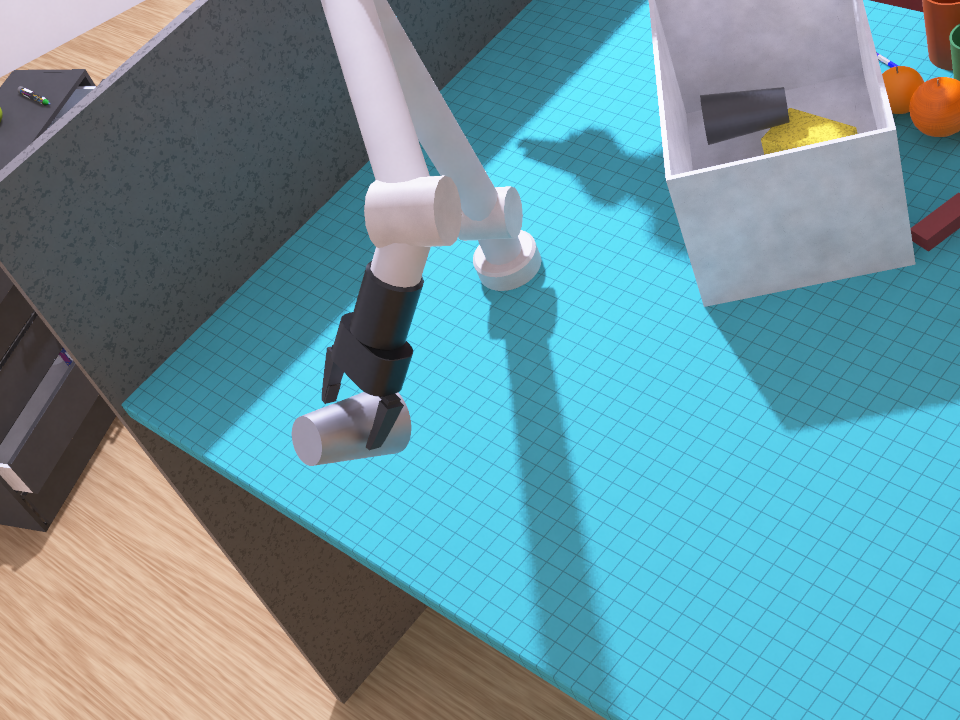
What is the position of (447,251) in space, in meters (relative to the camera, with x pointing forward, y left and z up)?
(2.104, 0.045, 0.152)

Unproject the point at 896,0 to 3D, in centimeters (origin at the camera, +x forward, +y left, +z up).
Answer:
(260.7, -72.1, 62.3)

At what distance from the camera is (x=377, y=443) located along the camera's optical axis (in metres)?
1.57

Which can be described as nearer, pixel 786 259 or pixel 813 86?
pixel 786 259

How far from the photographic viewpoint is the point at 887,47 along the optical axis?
2096 mm

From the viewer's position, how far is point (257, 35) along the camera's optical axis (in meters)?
2.06

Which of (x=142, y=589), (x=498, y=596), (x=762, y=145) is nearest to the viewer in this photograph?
(x=498, y=596)

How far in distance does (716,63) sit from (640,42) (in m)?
0.24

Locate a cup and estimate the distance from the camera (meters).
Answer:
(742, 112), 1.973 meters

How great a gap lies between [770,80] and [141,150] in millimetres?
863

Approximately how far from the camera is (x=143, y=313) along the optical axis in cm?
208.1

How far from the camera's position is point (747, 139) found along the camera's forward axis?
205.8 cm

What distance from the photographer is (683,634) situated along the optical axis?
5.232 ft

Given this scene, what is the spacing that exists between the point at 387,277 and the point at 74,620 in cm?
184.3

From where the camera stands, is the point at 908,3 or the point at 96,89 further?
the point at 908,3

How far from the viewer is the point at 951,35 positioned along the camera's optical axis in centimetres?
194.4

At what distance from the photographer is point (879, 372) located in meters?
1.74

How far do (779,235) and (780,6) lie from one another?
1.249ft
